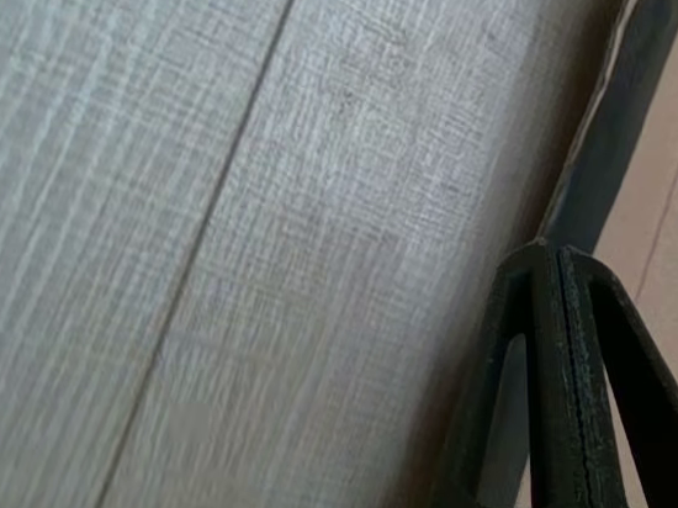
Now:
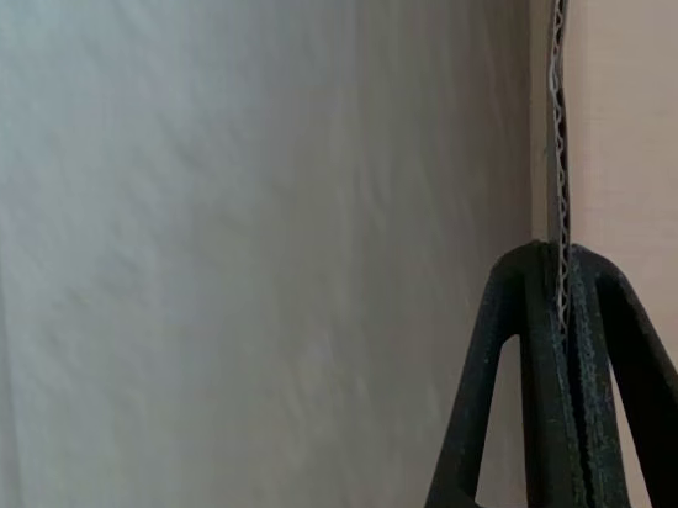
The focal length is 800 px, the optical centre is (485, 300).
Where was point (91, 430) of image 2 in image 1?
[175, 205]
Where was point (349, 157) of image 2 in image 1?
out of view
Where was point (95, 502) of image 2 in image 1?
[122, 332]
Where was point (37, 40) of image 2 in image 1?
out of view
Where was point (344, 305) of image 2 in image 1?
[627, 189]
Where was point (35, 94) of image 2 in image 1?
out of view
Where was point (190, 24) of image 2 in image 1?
out of view
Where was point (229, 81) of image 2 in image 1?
out of view
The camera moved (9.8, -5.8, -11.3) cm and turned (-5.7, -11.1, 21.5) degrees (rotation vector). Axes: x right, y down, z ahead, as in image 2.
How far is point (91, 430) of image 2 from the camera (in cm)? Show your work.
Match in image 1: (175, 205)
Lens distortion: small
With the camera's turn undone = (175, 205) rotated by (5.7, 11.1, -21.5) degrees = (311, 220)
Parallax in x = 311 − 91 = 220 px
Pixels from centre = 311 − 485 = -174 px
Depth = (focal length × move right − pixels from centre × move ahead) / parallax = (800 × 9.8 − (-174) × (-11.3)) / 220 = (7840 − 1966.2) / 220 = 5873.8 / 220 = 26.7 cm
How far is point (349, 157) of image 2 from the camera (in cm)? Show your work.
Match in image 1: out of view, so can't triangulate
Estimated depth ≈ 26.9 cm
